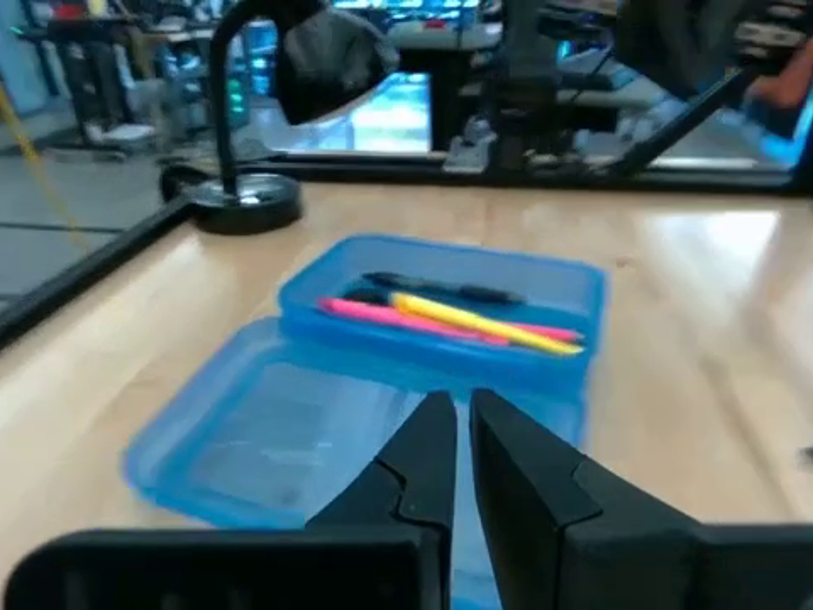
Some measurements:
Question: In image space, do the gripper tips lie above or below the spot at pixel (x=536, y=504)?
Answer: above

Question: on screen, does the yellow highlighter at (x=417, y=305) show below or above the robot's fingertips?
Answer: above

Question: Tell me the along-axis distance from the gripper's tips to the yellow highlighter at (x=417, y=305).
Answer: 0.284 m

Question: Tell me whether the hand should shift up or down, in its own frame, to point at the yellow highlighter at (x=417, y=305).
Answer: down

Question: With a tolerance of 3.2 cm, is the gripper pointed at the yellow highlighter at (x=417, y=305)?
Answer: no

